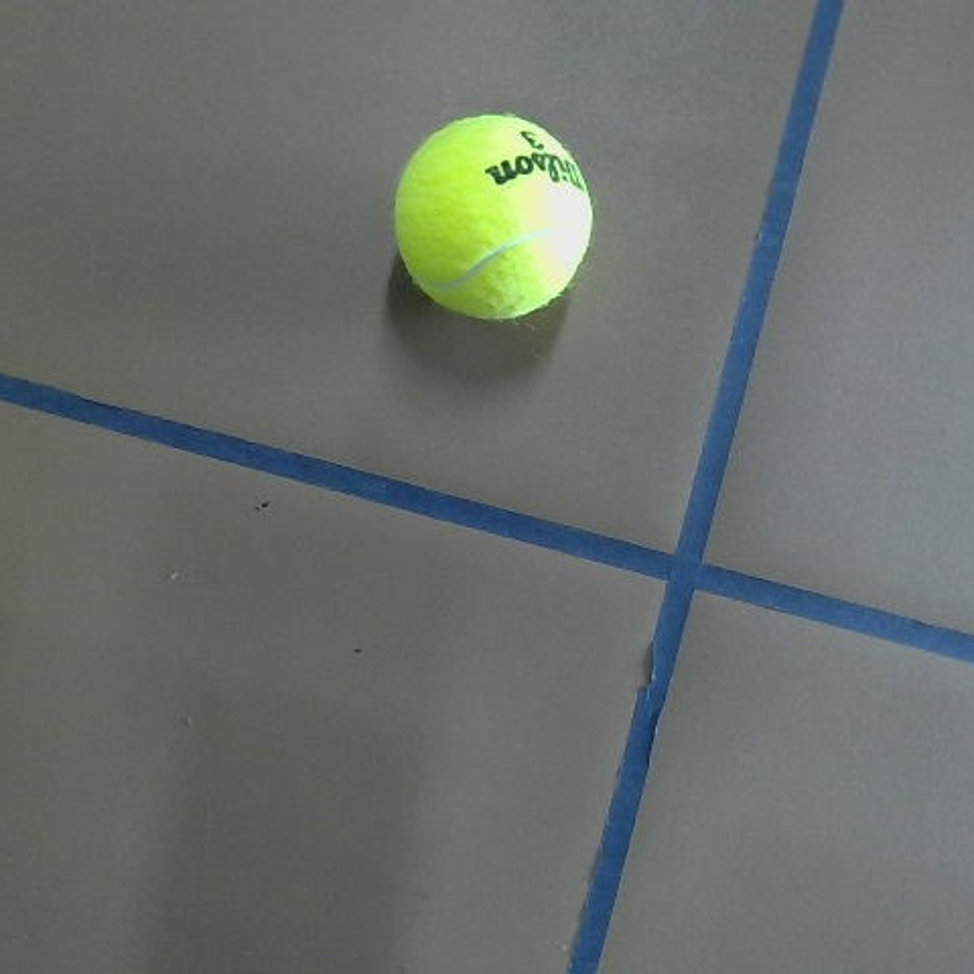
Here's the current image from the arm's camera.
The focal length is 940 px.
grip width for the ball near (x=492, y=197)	66 mm
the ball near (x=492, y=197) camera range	297 mm
